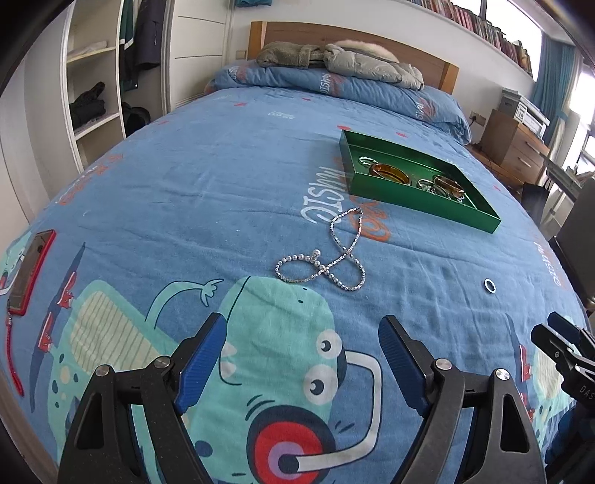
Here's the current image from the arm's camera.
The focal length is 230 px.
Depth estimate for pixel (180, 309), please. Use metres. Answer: 0.172 metres
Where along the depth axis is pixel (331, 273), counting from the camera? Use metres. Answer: 0.214 metres
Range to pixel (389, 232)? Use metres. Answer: 0.262 metres
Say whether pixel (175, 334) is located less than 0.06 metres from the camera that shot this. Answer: no
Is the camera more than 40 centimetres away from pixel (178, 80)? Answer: yes
